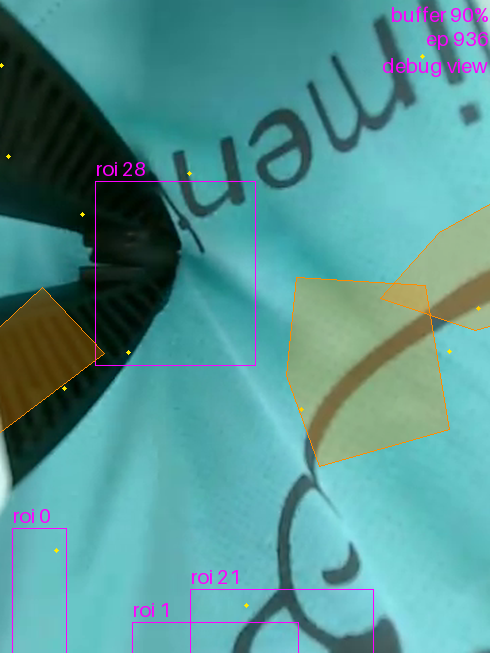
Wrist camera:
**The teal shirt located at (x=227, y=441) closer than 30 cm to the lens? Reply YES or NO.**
YES

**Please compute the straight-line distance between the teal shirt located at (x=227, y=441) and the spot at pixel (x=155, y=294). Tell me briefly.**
About 3.3 cm, straight-line.

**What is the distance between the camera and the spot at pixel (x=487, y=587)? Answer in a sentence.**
It's about 10.3 cm away.

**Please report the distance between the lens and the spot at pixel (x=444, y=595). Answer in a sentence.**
That's 10.7 cm.

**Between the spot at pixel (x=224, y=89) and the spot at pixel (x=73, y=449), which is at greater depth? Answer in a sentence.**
I think the spot at pixel (x=73, y=449).

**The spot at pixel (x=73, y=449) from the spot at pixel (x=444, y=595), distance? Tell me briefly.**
approx 8.4 cm

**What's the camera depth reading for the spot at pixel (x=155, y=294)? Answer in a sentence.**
It's 11.8 cm away.

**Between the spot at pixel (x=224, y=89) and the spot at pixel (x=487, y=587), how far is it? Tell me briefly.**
Looks like 10.1 cm.

